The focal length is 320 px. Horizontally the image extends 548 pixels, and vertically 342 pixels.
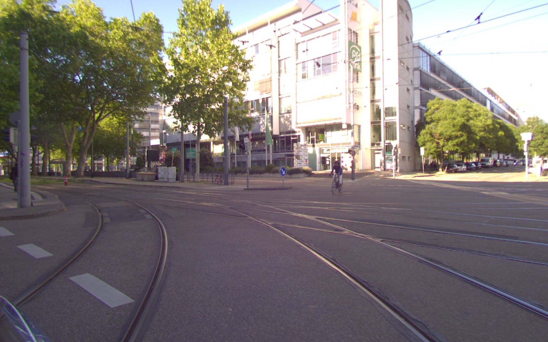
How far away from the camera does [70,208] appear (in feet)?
47.7

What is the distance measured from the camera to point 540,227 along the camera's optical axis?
812cm

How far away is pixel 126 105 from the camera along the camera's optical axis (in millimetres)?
40542

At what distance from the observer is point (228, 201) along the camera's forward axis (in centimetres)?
1669

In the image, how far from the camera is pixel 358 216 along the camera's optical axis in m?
10.8

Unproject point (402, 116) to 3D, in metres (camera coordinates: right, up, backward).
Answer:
(17.84, 7.44, -44.50)

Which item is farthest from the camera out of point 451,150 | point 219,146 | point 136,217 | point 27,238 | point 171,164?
point 219,146

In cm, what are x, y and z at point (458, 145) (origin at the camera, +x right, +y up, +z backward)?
(2492, 330, -4316)

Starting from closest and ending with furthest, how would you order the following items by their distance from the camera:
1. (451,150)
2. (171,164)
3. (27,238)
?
1. (27,238)
2. (451,150)
3. (171,164)

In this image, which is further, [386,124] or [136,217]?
[386,124]

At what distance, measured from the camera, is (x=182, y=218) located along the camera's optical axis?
10939 mm

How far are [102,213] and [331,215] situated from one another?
28.3ft

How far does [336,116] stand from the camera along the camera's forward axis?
44.8 meters

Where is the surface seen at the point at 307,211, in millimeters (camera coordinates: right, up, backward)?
(1293, -1485, -12281)

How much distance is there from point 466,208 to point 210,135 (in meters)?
17.8

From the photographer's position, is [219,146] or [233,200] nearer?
[233,200]

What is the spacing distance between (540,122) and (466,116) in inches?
326

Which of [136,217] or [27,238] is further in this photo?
[136,217]

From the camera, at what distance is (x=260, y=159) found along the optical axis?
5680cm

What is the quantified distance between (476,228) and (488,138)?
56.3m

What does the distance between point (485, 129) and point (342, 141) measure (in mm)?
25289

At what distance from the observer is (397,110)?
142ft

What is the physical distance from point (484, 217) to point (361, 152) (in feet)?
121
